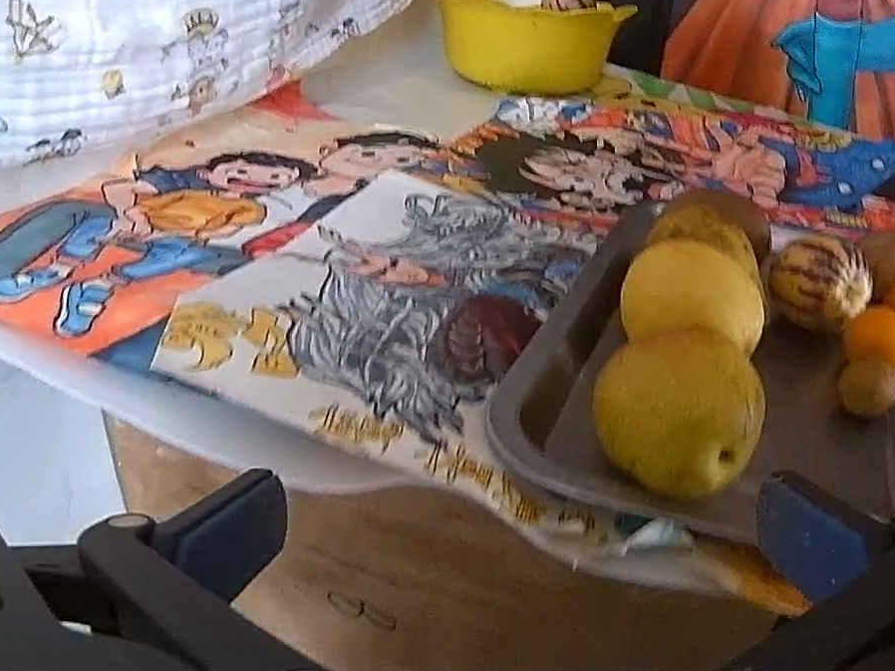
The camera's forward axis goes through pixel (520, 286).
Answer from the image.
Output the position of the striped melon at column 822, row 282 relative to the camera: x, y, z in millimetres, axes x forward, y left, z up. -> (333, -144, 7)
